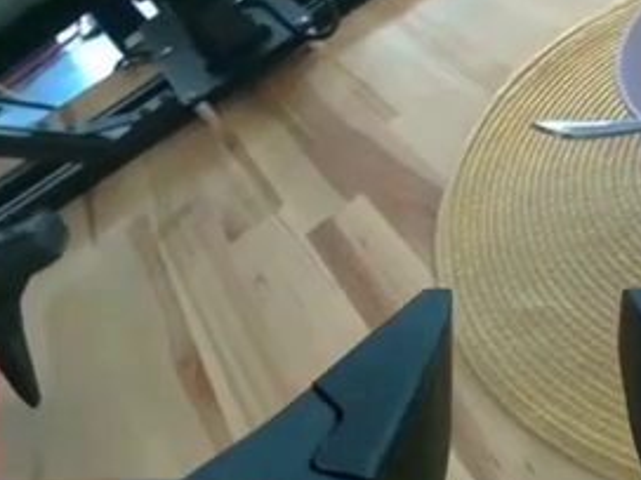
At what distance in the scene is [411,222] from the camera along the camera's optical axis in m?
0.448

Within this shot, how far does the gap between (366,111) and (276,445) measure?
0.492m

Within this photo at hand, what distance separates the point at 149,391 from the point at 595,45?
34.1cm

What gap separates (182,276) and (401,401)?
0.463 meters

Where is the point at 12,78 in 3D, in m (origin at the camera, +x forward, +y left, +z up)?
(0.917, 0.332, 0.181)

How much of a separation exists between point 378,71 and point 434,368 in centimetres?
51.0

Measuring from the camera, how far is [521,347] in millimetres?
349

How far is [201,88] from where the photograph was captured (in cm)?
64.4

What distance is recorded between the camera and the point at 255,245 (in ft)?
1.666

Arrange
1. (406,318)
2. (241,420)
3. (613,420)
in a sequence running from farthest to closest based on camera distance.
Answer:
(241,420)
(613,420)
(406,318)

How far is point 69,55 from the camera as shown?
88.8 cm

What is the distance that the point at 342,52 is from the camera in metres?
0.617

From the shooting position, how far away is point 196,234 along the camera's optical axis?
1.800 feet

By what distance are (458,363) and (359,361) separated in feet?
0.957

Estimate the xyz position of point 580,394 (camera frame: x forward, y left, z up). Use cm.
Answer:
(31.8, -11.1, -6.7)

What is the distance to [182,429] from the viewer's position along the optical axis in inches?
17.12

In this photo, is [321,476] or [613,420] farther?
[613,420]

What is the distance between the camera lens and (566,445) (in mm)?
306

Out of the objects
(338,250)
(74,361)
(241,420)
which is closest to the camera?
(241,420)

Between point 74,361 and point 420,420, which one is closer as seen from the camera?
point 420,420

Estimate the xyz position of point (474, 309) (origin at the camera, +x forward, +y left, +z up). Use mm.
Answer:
(379, -78, -35)

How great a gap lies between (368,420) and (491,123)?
1.369ft

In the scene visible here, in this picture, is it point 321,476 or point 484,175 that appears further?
point 484,175
